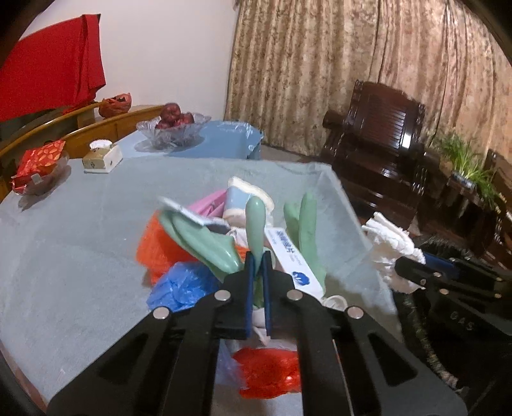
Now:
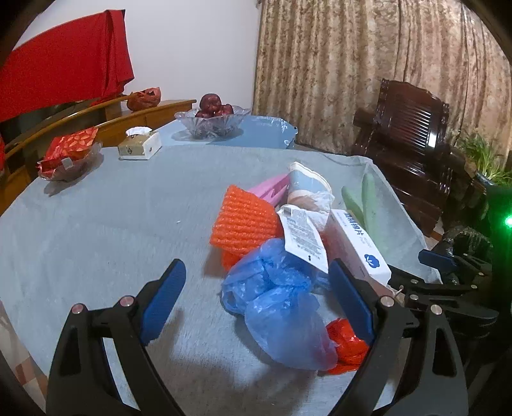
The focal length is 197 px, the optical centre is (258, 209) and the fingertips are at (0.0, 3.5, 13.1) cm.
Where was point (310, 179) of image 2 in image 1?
[247, 195]
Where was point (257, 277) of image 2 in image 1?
[168, 296]
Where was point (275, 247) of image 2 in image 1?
[179, 269]
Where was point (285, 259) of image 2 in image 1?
[186, 280]
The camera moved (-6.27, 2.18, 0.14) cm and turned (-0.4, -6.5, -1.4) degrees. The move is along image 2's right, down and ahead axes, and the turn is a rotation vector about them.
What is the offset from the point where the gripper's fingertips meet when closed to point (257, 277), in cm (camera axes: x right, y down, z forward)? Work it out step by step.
Same point in image 1: (168, 296)
Lens distortion: too large to triangulate
Depth ≈ 15.3 cm
Right of the camera ≈ 0.0 cm
Down from the camera ≈ 5.5 cm
From the fingertips = (right, down, depth) − fingertips = (0.0, 5.5, 15.3) − (0.0, 3.5, 13.1) = (0.0, 2.0, 2.2) cm
Between the fingers? no
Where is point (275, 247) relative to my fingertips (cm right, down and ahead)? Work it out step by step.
Same point in image 1: (179, 269)
Lens distortion: too large to triangulate
Depth ≈ 15.7 cm
Right of the camera = (x − centre x) × depth ÷ focal length = (275 − 258) × 15.7 ÷ 197 = 1.4 cm
Down from the camera = (y − centre y) × depth ÷ focal length = (247 − 209) × 15.7 ÷ 197 = 3.0 cm
From the fingertips = (right, down, depth) − fingertips = (1.4, 3.0, 15.7) − (0.0, 3.5, 13.1) = (1.4, -0.5, 2.6) cm
Between the fingers? no
